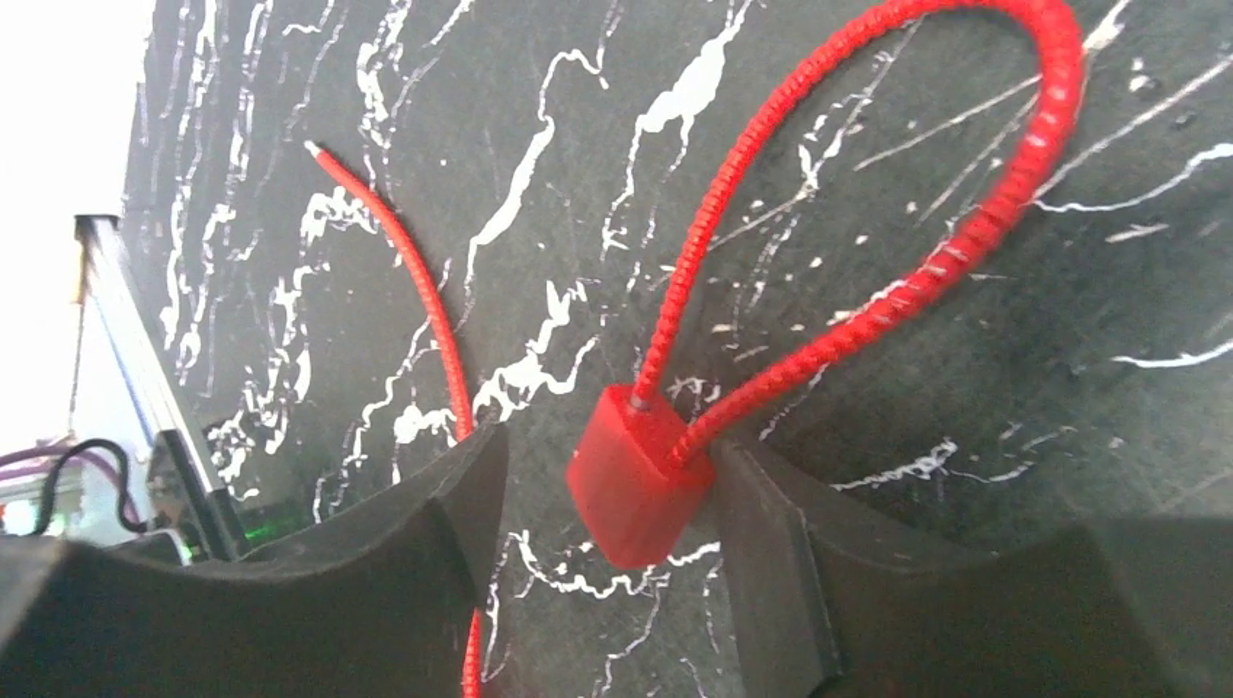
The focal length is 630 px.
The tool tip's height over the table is 23 mm.
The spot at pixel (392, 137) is 0 mm above the table.
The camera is 135 mm above the table.
